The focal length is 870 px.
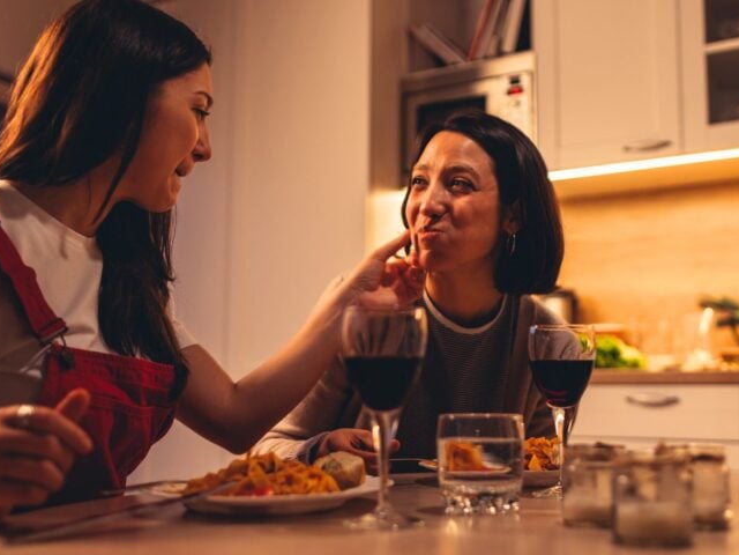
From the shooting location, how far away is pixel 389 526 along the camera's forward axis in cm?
73

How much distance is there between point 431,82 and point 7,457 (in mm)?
2664

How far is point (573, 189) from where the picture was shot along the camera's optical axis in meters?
3.07

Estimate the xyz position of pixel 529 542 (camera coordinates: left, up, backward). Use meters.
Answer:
(-0.13, -0.21, -0.68)

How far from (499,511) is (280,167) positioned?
2497mm

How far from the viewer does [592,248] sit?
3.17m

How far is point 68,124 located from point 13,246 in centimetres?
20

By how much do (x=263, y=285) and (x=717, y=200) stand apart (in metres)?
1.61

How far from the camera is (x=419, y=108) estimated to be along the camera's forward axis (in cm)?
318

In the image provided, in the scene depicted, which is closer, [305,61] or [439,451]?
[439,451]

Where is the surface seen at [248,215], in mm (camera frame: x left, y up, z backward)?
(451, 231, -3241)

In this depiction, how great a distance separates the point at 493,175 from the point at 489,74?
1338 mm

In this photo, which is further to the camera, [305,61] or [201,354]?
[305,61]

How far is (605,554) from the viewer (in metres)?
0.63

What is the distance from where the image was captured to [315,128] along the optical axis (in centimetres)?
315

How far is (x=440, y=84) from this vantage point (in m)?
3.13

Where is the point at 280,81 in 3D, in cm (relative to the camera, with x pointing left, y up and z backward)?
(33, 73, -325)

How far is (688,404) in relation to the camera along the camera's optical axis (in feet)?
8.08

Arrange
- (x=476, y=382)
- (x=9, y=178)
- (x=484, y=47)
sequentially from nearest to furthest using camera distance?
(x=9, y=178) < (x=476, y=382) < (x=484, y=47)

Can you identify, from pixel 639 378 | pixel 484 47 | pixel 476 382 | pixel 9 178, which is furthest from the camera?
pixel 484 47

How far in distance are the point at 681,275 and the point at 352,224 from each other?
1.15 meters

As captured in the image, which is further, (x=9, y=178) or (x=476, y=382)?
(x=476, y=382)

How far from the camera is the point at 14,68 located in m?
3.36
